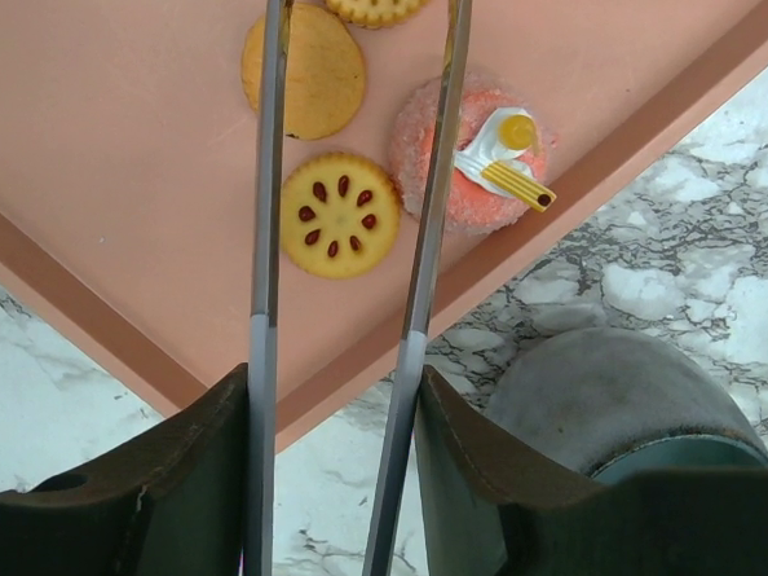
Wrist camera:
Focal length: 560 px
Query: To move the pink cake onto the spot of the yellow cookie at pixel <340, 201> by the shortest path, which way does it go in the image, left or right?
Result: Left
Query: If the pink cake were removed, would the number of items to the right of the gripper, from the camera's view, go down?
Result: Yes
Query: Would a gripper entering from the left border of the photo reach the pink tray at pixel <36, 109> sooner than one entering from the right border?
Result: Yes
